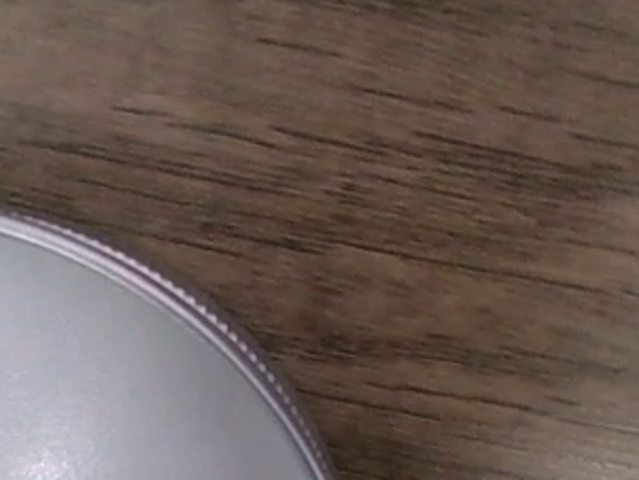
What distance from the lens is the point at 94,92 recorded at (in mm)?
81

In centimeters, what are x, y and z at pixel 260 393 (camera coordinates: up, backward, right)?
(-1.6, -8.3, -0.6)

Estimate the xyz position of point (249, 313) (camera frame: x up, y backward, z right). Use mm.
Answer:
(-8, -85, -7)

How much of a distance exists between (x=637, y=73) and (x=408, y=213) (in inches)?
0.95

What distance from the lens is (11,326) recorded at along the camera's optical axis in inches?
3.33

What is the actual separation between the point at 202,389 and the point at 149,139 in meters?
0.03

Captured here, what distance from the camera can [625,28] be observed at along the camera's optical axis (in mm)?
76

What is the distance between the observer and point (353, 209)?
0.08 m

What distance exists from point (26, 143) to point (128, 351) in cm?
2.3

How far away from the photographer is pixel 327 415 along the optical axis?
8.6 cm

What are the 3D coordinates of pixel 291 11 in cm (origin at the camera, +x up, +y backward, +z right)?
(2.0, -7.8, -0.2)

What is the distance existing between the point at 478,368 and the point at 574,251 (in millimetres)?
15

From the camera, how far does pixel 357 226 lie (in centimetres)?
8.2

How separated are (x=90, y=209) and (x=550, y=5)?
0.05 metres

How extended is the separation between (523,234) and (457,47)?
0.061ft

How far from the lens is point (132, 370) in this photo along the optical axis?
85 mm

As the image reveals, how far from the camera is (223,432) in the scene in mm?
86

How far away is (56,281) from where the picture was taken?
8.3 centimetres
